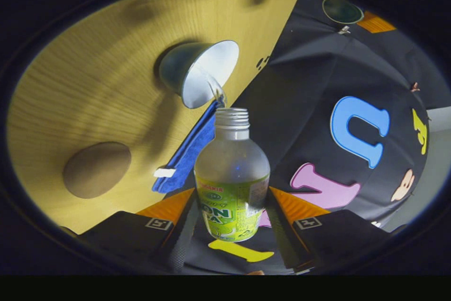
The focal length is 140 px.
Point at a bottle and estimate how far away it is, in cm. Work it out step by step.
Pixel: (232, 164)
Endpoints: (194, 169), (268, 179)
Apparent span = sqrt((268 - 194)^2 + (179 - 169)^2) = 75 px
Physical span: about 6.2 cm
Distance = focal length * physical span / apparent span = 140 * 6.2 / 75 = 11.6 cm
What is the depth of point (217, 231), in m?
0.121
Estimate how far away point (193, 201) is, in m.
0.115
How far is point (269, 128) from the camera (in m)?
0.491
